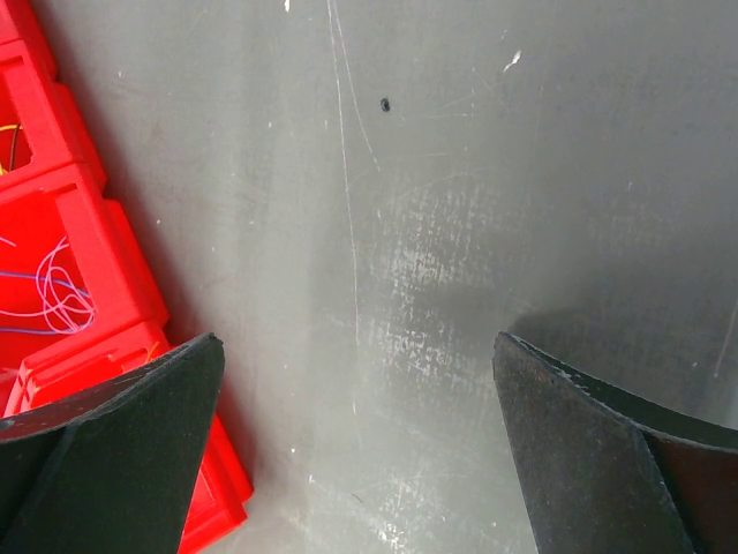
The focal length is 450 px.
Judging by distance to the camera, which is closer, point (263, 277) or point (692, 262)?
point (692, 262)

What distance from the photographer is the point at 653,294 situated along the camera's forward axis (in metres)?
0.123

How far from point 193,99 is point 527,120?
19.2cm

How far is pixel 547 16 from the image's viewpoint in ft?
0.434

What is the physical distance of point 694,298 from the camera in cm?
11.7

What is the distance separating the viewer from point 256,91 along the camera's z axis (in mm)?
217

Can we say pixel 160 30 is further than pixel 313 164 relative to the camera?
Yes

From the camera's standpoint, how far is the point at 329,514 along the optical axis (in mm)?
218

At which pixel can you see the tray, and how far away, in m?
[81,221], 0.274 m

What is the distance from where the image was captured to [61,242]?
12.26 inches

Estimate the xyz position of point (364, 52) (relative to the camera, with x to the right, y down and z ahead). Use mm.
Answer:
(-1, -89, 175)

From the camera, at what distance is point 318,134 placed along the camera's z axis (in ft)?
0.638

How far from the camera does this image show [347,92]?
182 mm

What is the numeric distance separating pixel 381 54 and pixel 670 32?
94 millimetres

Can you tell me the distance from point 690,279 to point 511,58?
0.083 metres

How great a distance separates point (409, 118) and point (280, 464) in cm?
18.4

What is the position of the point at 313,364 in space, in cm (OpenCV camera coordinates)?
(-2.6, 3.9, 21.3)

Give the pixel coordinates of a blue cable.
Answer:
(49, 332)

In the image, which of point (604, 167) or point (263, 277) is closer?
point (604, 167)
